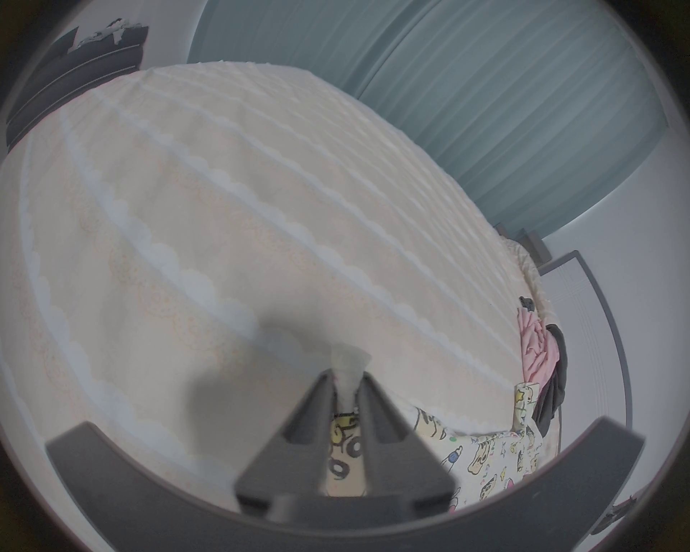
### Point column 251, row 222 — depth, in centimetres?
12.5

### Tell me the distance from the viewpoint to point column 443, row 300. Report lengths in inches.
8.4

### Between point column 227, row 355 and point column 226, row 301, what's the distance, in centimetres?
3.0

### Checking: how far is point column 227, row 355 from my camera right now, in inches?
3.3

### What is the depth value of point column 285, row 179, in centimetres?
16.4

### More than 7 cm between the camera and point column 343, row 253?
Yes.

